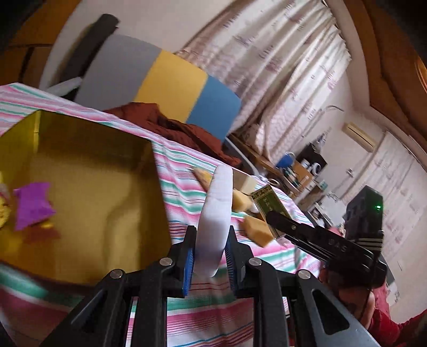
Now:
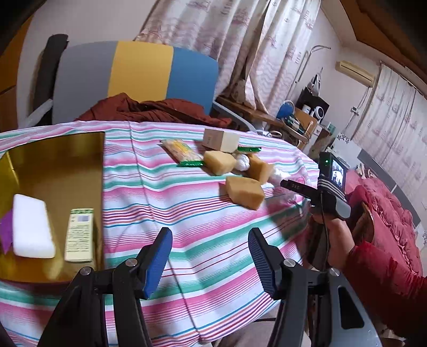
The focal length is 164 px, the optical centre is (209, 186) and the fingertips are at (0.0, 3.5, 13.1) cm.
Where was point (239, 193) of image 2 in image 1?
[256, 232]
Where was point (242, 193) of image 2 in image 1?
[258, 232]
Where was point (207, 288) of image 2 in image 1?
[229, 303]
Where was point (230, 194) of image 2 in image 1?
[248, 231]
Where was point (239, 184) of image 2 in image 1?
[256, 224]
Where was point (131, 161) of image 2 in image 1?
[168, 179]
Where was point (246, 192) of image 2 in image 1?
[261, 232]
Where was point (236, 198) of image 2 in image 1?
[252, 235]
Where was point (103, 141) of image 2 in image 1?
[150, 151]
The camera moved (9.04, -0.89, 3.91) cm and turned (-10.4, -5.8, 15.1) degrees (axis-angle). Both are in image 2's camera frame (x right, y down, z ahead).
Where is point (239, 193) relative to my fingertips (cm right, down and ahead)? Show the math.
In image 1: (256, 232)
Lens distortion: small
Corrected for the turn = (256, 232) rotated by (10.4, 5.8, -15.1) degrees = (280, 187)
Shift in x = 280 − 239 = 41 px
Pixels from centre = 280 − 209 = 71 px
Depth = (focal length × move right − pixels from centre × move ahead) ÷ shift = (164 × 9.04 − 71 × 3.91) ÷ 41 = (1482.56 − 277.61) ÷ 41 = 1204.95 ÷ 41 = 29.4 cm
Right of the camera = (x − centre x) × depth ÷ focal length = (239 − 209) × 29.4 ÷ 164 = 5.4 cm
Down from the camera = (y − centre y) × depth ÷ focal length = (193 − 186) × 29.4 ÷ 164 = 1.3 cm
Offset = (right, down, depth) − fingertips = (5.4, 1.3, 29.4) − (0.0, 3.5, 13.1) = (5.4, -2.2, 16.3) cm
Is that point where the fingertips would close? no
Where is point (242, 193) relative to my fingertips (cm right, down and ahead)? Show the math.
In image 1: (258, 232)
Lens distortion: too large to triangulate
Depth by eye ≈ 28.5 cm
Right of the camera = (x − centre x) × depth ÷ focal length = (242 − 209) × 28.5 ÷ 164 = 5.7 cm
Down from the camera = (y − centre y) × depth ÷ focal length = (193 − 186) × 28.5 ÷ 164 = 1.2 cm
Offset = (right, down, depth) − fingertips = (5.7, 1.2, 28.5) − (0.0, 3.5, 13.1) = (5.7, -2.3, 15.4) cm
Is that point where the fingertips would close? no
